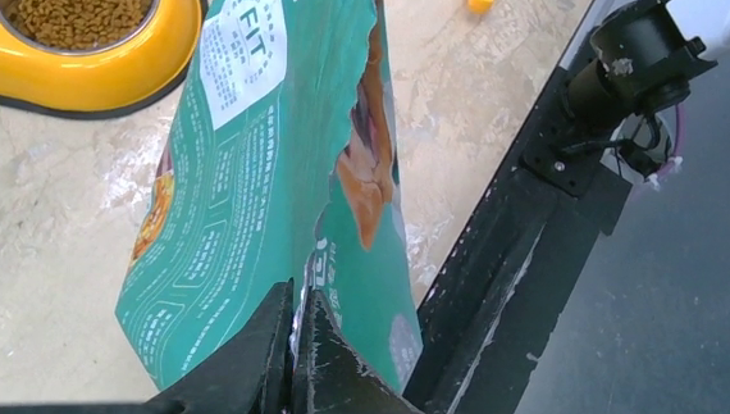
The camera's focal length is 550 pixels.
For this image, determine the depth of pixel [259, 92]. Give it in millimeters.
Answer:
Pixel [259, 92] sits about 177 millimetres away.
Find which of pixel [567, 392] and pixel [241, 192] lies farther from the camera.
Answer:
Pixel [567, 392] sits farther back.
what depth is pixel [721, 255] at
Give it in millimeters.
Answer:
Looks like 569 millimetres.
the camera and pixel [306, 326] less than 85 millimetres apart? Yes or no?
Answer:
No
